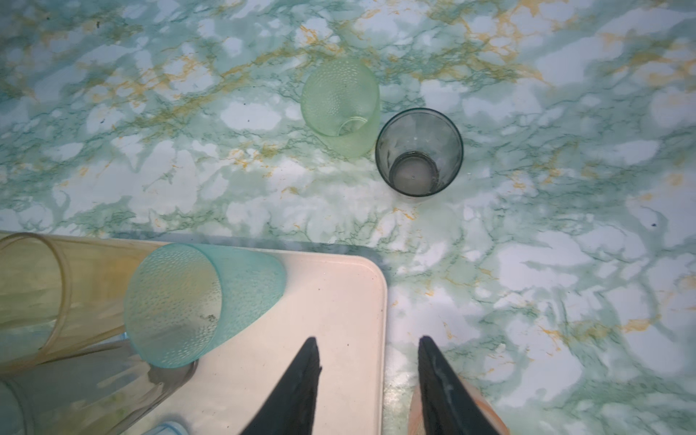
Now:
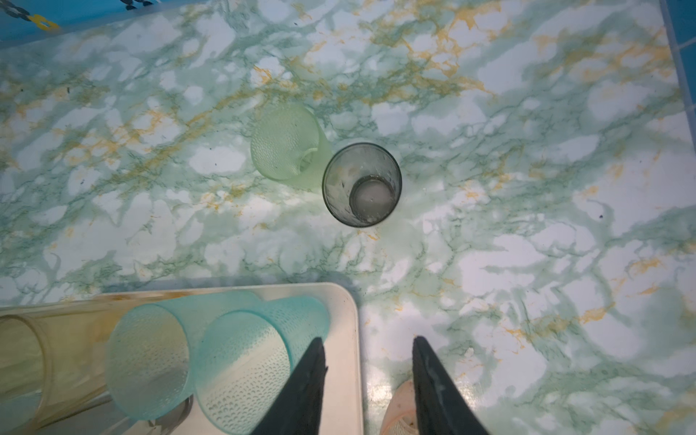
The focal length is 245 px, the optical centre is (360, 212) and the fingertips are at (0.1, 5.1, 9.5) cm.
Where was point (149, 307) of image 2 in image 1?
[181, 247]
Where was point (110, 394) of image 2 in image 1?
[126, 336]
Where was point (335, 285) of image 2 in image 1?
[364, 261]
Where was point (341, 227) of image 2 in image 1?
[377, 202]
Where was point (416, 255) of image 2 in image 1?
[454, 240]
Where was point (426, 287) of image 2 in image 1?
[461, 275]
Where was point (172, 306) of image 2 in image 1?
[204, 249]
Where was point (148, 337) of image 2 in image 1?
[169, 283]
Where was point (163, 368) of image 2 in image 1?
[180, 319]
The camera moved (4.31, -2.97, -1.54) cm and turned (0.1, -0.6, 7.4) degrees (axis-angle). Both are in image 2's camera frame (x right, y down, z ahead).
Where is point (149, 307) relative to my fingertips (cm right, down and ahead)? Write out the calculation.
In image 1: (181, 247)
Lens distortion: small
With the camera's turn undone = (181, 247) rotated by (-0.1, 0.6, -7.4) degrees = (191, 270)
Disparity in x = 191 − 149 = 42 px
Pixels from centre = 191 − 360 = -169 px
Depth = (focal length × move right − pixels from centre × move ahead) / disparity = (245 × 4.31 − (-169) × (-1.54)) / 42 = (1055.95 − 260.26) / 42 = 795.69 / 42 = 18.9 cm
Right of the camera ≈ -16.4 cm
Down from the camera ≈ 6.9 cm
Offset = (right, down, depth) − fingertips = (-16.4, 6.9, 18.9) − (0.1, 5.1, 9.5) = (-16.5, 1.8, 9.4) cm
Would the fingertips close on that exact spot? no
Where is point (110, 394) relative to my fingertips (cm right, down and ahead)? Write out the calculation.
In image 1: (126, 336)
Lens distortion: small
With the camera's turn undone = (126, 336) rotated by (-0.1, 0.6, -7.4) degrees = (148, 364)
Disparity in x = 148 − 110 = 38 px
Pixels from centre = 148 − 360 = -212 px
Depth = (focal length × move right − pixels from centre × move ahead) / disparity = (245 × 4.31 − (-212) × (-1.54)) / 38 = (1055.95 − 326.48) / 38 = 729.47 / 38 = 19.2 cm
Right of the camera ≈ -19.8 cm
Down from the camera ≈ 13.3 cm
Offset = (right, down, depth) − fingertips = (-19.8, 13.3, 19.2) − (0.1, 5.1, 9.5) = (-19.9, 8.2, 9.7) cm
Would the fingertips close on that exact spot? no
